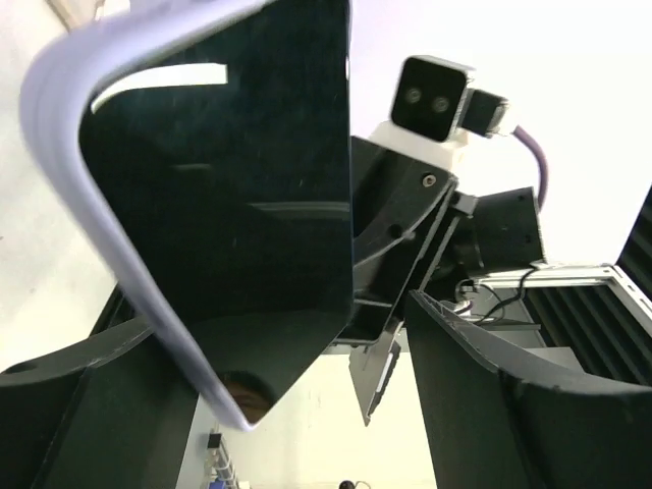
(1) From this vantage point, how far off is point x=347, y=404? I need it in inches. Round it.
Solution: Approximately 97 inches
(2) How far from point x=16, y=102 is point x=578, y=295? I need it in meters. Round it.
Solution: Approximately 3.16 meters
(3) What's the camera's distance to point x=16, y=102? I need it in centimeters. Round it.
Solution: Approximately 32 centimeters
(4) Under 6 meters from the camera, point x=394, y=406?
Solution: Yes
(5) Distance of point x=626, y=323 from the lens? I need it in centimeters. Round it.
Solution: Approximately 232 centimeters
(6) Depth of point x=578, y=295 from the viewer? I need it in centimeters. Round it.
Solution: Approximately 273 centimeters
